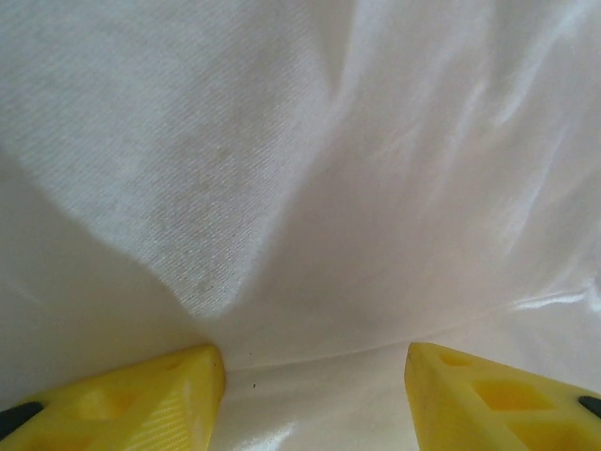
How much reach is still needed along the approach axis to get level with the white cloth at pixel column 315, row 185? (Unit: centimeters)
1.1 cm
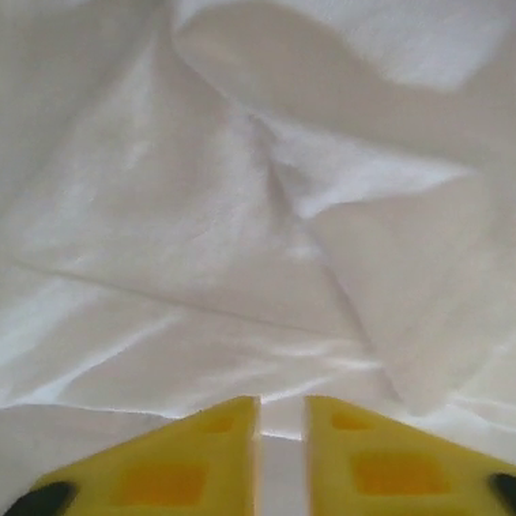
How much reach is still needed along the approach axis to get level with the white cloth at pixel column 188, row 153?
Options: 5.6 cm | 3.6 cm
5.6 cm
